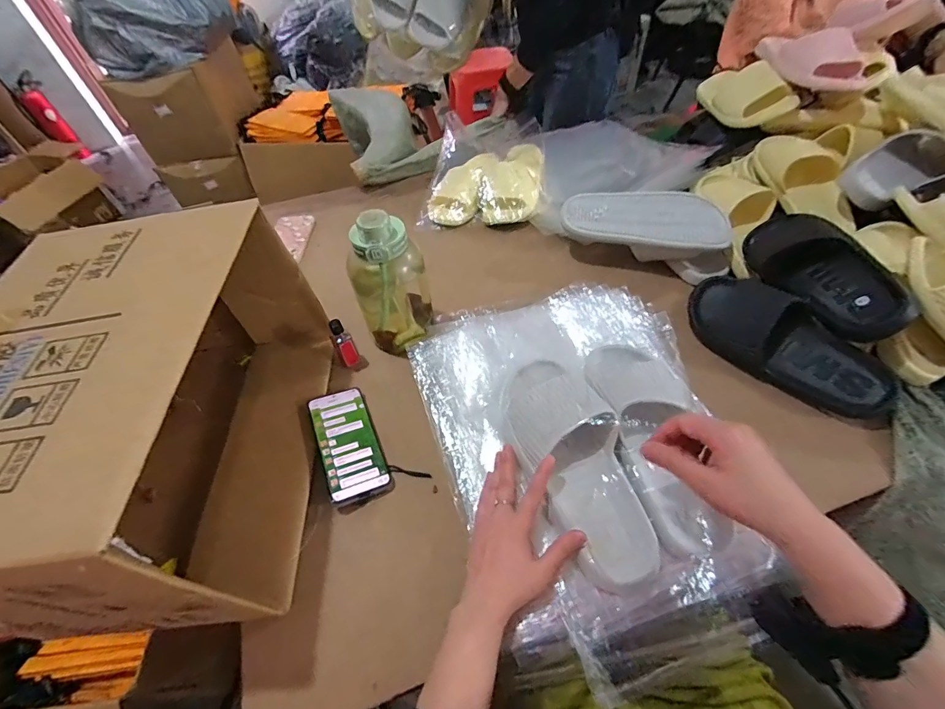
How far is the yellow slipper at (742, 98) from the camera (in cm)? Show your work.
Edge pixels: (709, 113), (783, 79)
True span across the line of sight ≈ 16.8 cm
Span in pixels = √((783 - 709)² + (113 - 79)²) = 81 px
Focal length ≈ 410 px
Distance from the camera = focal length × true span / span in pixels = 410 × 16.8 / 81 = 85.0 cm
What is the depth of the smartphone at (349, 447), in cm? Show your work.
Edge pixels: (335, 392), (363, 499)
True span across the line of sight ≈ 14.8 cm
Span in pixels = √((363 - 335)² + (499 - 392)²) = 111 px
Distance from the camera = focal length × true span / span in pixels = 410 × 14.8 / 111 = 54.7 cm
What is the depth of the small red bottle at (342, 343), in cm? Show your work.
Edge pixels: (332, 319), (354, 366)
True span across the line of sight ≈ 8.0 cm
Span in pixels = √((354 - 332)² + (366 - 319)²) = 52 px
Distance from the camera = focal length × true span / span in pixels = 410 × 8.0 / 52 = 63.1 cm
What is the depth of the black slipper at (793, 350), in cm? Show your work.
Edge pixels: (690, 294), (897, 398)
True span across the line of sight ≈ 33.1 cm
Span in pixels = √((897 - 690)² + (398 - 294)²) = 232 px
Distance from the camera = focal length × true span / span in pixels = 410 × 33.1 / 232 = 58.5 cm
